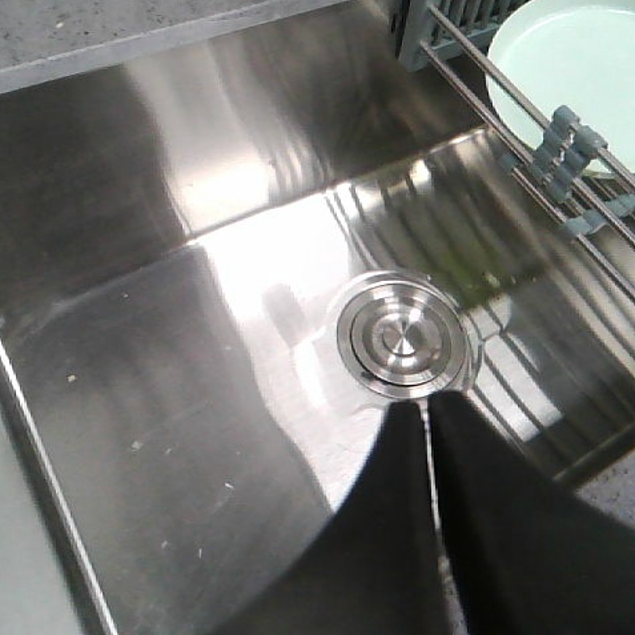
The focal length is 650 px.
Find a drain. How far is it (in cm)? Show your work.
Location: (401, 334)
Edge pixels: (343, 360), (453, 310)
Size in pixels = √((453 - 343)² + (360 - 310)²) = 121 px
Physical size ≈ 10.2 cm
Distance from the camera = focal length × physical size / size in pixels = 650 × 10.2 / 121 = 54.8 cm
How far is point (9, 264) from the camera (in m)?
0.453
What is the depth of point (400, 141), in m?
0.585
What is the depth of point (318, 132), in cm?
53.2
